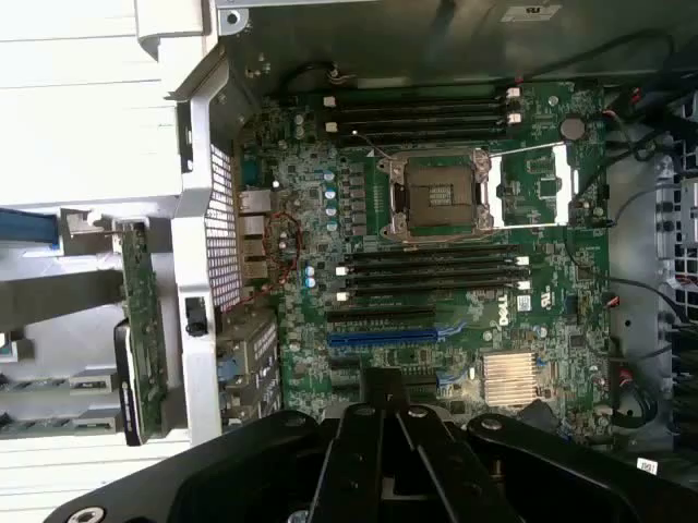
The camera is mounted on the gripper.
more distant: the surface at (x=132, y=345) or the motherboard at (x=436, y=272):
the motherboard at (x=436, y=272)
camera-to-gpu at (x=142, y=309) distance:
318 mm
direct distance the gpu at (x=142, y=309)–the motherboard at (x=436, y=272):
234 mm
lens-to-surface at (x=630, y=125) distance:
368 mm
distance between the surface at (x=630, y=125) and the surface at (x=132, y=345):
440 mm
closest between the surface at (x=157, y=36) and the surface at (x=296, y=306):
the surface at (x=157, y=36)
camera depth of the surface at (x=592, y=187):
358 mm
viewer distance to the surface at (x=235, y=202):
324 mm
